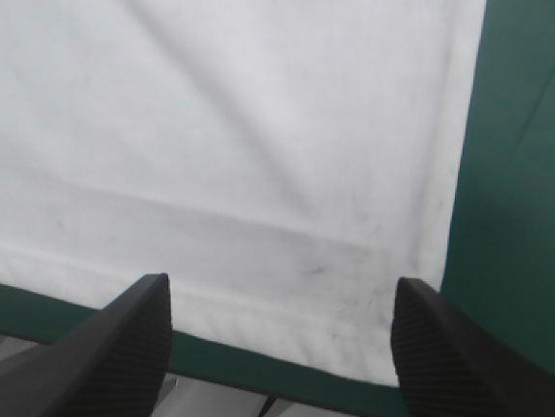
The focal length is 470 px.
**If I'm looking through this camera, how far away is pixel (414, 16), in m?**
0.158

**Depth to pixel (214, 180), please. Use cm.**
19.4

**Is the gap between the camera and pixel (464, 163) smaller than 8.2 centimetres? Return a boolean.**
false

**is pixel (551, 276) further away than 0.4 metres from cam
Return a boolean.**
false

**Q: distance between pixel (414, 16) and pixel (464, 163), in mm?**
53

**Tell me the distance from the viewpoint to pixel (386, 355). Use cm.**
19.2

